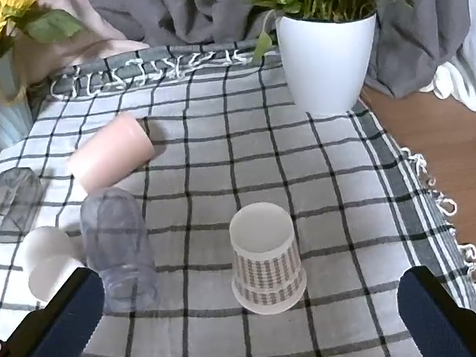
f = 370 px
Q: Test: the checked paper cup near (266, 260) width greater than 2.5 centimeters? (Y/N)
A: Y
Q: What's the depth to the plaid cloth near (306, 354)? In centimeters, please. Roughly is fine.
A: From the lens, the plaid cloth near (306, 354) is about 30 centimeters away.
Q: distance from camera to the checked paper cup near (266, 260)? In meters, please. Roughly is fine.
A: Measured from the camera, the checked paper cup near (266, 260) is 0.28 meters away.
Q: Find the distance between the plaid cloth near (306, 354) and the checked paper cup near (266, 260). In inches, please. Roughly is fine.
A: A straight line from the plaid cloth near (306, 354) to the checked paper cup near (266, 260) would be 4 inches long.
